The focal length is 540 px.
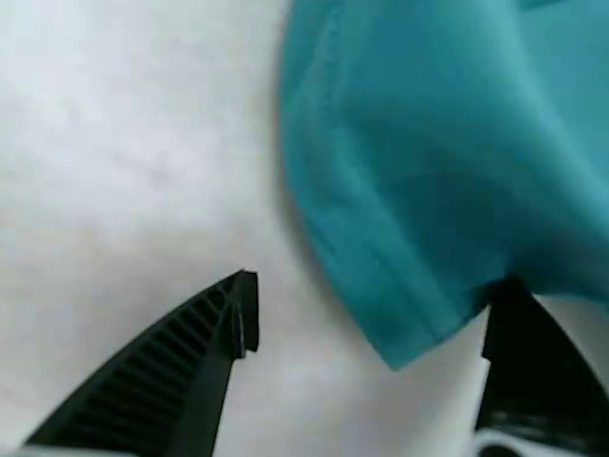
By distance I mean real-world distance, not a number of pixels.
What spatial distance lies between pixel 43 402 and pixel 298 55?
11.1 centimetres

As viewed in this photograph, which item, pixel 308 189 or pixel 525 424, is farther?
pixel 308 189

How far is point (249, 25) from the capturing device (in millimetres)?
110

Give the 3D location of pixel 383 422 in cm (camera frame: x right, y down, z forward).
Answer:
(2.1, 5.2, 14.9)

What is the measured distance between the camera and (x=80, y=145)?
0.117 metres

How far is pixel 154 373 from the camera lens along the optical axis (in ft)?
0.313

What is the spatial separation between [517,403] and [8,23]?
119mm

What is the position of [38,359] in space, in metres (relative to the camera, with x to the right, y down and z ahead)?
(-0.068, 0.034, 0.138)

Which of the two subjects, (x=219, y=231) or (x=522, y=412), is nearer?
(x=522, y=412)

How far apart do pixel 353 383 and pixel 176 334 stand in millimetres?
58

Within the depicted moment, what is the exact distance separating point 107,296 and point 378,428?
8.0cm

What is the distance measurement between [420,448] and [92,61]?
12.9cm

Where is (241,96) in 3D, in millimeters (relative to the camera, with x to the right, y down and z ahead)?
(-14, -29, 115)

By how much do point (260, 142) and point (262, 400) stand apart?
0.230 ft

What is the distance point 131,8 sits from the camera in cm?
10.7

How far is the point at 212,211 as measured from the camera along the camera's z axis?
125mm

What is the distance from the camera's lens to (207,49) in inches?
4.37

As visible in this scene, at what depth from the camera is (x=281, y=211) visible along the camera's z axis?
12.5 centimetres

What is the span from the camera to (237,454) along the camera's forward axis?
6.01 inches

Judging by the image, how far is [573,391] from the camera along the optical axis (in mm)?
89
